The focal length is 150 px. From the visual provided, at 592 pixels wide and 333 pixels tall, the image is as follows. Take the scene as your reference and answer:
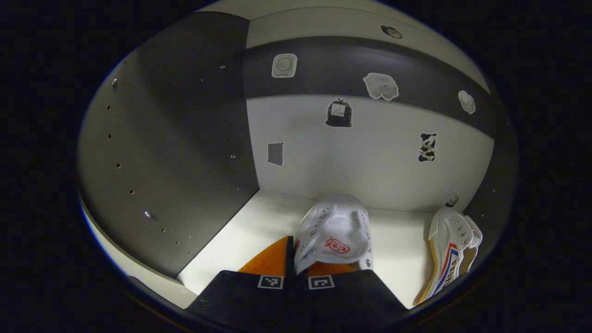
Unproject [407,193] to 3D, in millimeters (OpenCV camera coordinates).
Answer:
(184, 47, 190)

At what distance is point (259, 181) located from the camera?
0.920 feet

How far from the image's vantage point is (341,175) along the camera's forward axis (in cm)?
21.5

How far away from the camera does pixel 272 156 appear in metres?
0.237

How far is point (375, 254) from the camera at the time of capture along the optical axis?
0.149m

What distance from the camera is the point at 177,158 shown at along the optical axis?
0.118m

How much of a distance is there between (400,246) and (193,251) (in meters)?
0.300

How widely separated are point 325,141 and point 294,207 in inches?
5.47

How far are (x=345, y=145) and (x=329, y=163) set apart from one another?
1.56 inches

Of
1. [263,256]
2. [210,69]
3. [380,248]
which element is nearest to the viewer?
[263,256]

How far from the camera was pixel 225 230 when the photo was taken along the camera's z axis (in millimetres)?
197

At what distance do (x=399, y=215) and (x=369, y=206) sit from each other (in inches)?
2.54

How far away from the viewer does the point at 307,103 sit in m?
0.175

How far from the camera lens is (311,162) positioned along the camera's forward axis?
0.721 feet

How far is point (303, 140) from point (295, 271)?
179 millimetres

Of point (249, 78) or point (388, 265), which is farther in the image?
point (249, 78)

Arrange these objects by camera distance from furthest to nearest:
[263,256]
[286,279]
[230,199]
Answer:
[230,199]
[263,256]
[286,279]

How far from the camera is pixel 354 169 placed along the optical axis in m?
0.203

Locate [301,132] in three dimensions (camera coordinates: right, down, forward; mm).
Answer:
(8, -56, 200)

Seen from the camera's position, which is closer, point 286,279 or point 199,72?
point 286,279

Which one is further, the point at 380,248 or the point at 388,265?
the point at 380,248

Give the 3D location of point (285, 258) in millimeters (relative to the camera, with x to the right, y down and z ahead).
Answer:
(-8, 80, 95)

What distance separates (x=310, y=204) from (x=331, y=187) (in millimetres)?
53
